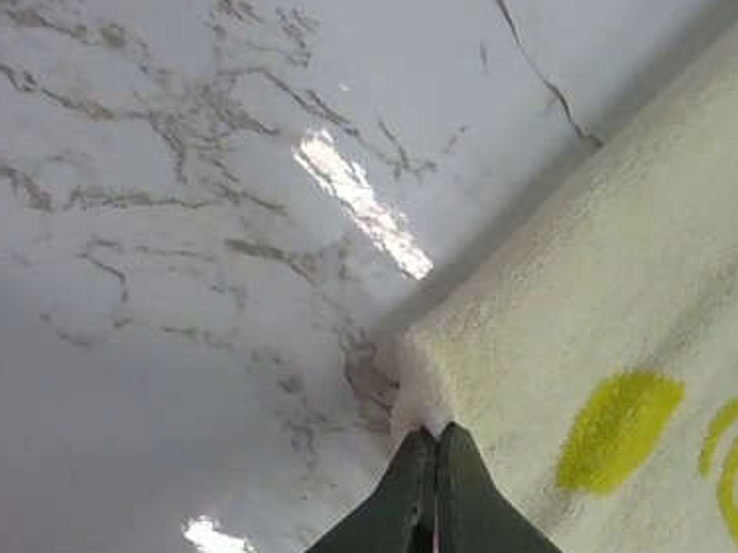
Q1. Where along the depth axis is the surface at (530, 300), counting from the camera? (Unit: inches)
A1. Maybe 6.6 in.

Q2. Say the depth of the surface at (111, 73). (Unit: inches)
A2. I'd say 5.3 in.

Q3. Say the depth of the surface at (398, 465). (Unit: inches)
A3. Its depth is about 4.7 in.

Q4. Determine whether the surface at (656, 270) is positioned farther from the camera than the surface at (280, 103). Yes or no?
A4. yes

